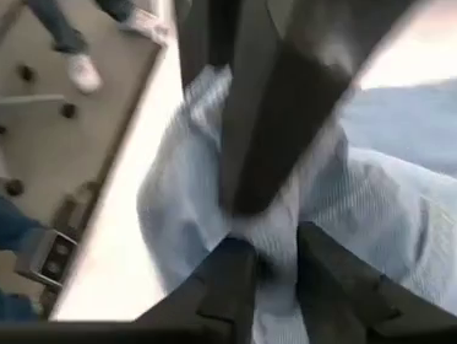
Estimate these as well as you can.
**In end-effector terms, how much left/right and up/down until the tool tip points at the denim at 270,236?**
Left 0.1 inches, then up 0.3 inches.

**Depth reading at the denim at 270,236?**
~3.7 inches.

